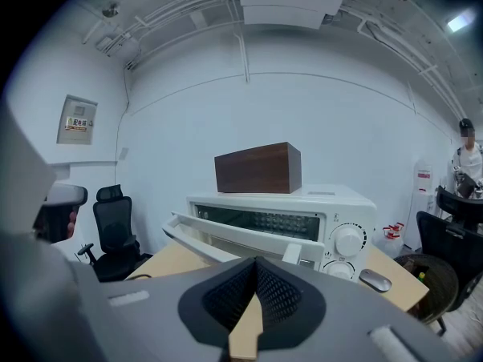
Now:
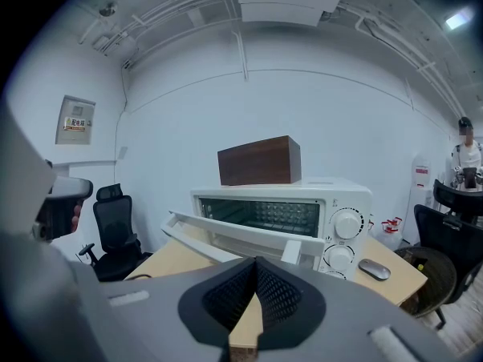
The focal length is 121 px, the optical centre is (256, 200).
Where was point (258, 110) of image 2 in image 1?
[260, 113]
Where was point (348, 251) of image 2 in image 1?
[349, 267]
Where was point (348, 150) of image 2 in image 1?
[350, 154]
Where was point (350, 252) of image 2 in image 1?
[350, 269]
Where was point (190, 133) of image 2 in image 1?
[191, 135]
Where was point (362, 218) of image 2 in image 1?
[364, 234]
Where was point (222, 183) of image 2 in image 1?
[219, 190]
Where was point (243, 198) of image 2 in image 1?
[239, 208]
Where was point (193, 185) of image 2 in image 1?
[190, 190]
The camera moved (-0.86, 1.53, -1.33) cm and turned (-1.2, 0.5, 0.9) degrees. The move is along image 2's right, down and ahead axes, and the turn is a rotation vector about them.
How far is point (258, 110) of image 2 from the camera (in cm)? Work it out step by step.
Match in image 1: (260, 113)
Lens distortion: too large to triangulate
Estimated depth ≈ 96.4 cm
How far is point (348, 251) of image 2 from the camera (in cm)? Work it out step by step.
Match in image 1: (349, 267)
Lens distortion: too large to triangulate
Estimated depth ≈ 16.5 cm
